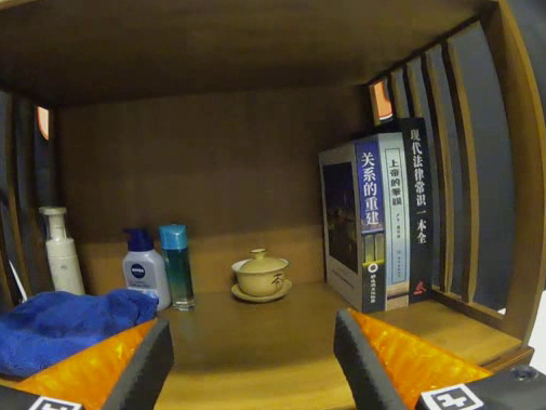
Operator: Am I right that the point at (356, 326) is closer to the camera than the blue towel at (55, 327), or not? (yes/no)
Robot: Yes
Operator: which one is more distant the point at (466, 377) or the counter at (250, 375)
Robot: The counter at (250, 375) is further away.
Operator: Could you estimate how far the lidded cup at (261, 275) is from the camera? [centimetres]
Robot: The depth is 48.7 centimetres.
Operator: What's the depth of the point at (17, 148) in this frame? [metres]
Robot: 0.387 metres.
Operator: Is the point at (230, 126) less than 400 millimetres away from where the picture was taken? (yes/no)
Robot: No
